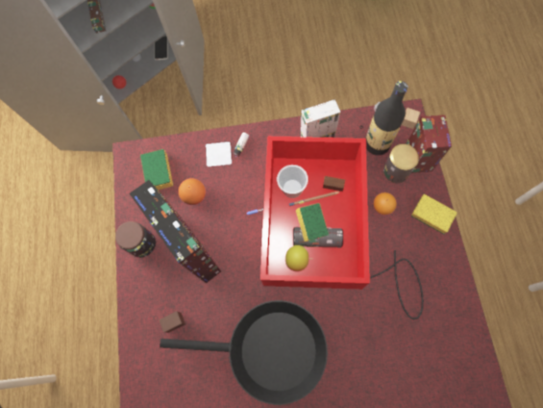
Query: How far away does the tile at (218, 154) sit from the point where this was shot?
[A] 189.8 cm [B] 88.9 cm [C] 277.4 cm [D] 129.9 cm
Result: D
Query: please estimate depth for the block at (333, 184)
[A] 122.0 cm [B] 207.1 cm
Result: A
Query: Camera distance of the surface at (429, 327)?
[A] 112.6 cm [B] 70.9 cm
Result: A
